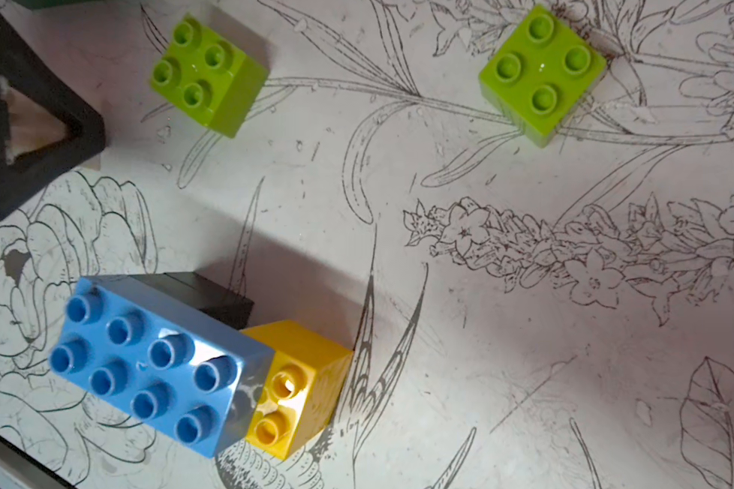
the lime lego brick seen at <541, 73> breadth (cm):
3.2
